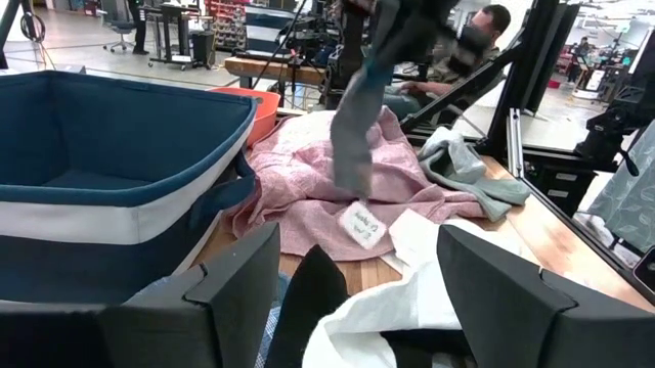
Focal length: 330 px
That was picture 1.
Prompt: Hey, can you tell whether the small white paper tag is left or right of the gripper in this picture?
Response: Right.

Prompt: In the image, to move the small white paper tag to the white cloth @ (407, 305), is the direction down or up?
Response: Down.

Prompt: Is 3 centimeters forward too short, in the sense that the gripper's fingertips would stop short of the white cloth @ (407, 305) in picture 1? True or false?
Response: True.

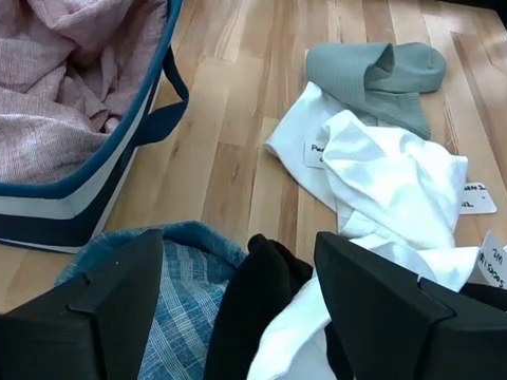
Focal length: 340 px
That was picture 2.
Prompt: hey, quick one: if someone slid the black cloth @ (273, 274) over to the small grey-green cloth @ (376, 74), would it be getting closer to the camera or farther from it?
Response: Farther.

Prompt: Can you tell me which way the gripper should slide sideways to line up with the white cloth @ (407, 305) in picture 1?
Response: Right.

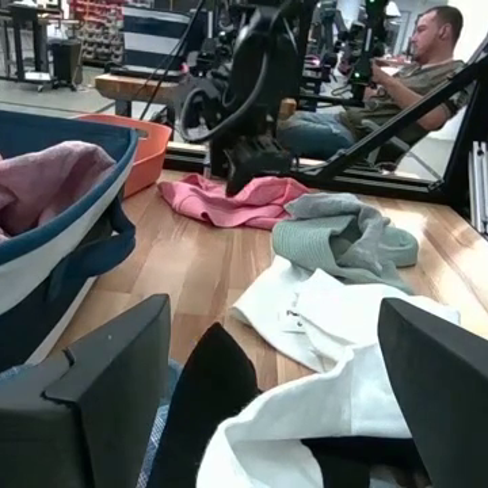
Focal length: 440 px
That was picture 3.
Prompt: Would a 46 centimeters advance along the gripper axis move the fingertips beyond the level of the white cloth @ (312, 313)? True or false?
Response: True.

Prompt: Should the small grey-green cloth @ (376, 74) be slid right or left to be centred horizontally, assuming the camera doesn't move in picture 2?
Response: Left.

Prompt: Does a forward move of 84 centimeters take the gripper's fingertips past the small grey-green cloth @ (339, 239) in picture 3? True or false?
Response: True.

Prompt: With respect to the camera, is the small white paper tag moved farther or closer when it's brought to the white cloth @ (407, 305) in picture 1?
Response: Closer.

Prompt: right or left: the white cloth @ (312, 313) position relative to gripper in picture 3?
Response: Right.

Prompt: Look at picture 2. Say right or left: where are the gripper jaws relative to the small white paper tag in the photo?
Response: Left.

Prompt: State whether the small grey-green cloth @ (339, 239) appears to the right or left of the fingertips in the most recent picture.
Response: Right.

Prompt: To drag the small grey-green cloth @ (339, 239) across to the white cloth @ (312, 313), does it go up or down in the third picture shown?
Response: Down.

